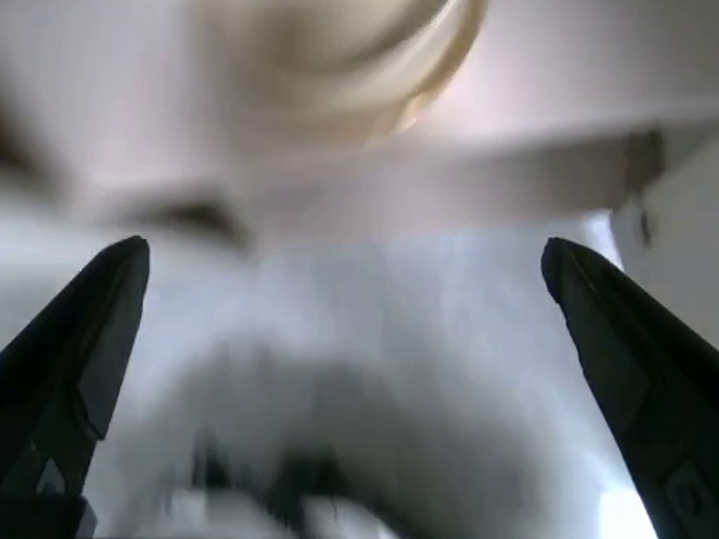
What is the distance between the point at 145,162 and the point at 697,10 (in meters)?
0.324

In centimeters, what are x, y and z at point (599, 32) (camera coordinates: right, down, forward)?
(12.5, -12.5, 28.3)

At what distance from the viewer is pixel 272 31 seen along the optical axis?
306 millimetres

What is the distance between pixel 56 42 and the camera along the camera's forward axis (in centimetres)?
32.9

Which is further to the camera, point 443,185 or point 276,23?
point 443,185

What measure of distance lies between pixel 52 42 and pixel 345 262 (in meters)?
0.476

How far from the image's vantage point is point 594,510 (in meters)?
0.645

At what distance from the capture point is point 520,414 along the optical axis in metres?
0.679

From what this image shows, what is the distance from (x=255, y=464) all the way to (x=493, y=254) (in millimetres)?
448

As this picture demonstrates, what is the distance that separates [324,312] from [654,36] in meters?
0.539

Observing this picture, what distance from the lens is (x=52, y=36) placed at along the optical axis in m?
0.329

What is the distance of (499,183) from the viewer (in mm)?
574

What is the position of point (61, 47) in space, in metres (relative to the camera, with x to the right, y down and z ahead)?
(-0.200, -0.149, 0.329)

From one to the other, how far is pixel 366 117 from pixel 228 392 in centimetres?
57.1

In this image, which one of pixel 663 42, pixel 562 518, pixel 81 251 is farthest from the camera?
pixel 562 518

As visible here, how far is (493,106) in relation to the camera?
297 millimetres

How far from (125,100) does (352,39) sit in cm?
15.4

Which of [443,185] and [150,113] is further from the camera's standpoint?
[443,185]

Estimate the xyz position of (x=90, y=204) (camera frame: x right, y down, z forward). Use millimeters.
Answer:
(-186, -45, 344)

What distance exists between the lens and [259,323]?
2.501 ft

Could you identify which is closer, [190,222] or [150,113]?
[150,113]

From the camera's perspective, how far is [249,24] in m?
0.307

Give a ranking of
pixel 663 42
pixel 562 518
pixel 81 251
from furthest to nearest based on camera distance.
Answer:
pixel 562 518
pixel 81 251
pixel 663 42
